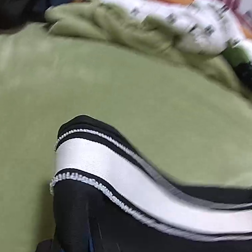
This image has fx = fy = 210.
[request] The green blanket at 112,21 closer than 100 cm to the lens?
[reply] yes
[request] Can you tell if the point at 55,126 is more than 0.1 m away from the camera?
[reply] yes
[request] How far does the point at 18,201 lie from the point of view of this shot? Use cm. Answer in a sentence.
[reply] The camera is separated from the point at 18,201 by 16.7 cm.
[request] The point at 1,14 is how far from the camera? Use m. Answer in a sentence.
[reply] Seen from the camera, the point at 1,14 lies at a depth of 0.490 m.
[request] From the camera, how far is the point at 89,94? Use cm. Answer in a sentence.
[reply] From the lens, the point at 89,94 is about 34.9 cm away.
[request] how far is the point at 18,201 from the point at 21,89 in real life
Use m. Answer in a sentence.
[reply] As the crow flies, the point at 21,89 to the point at 18,201 is 0.210 m.
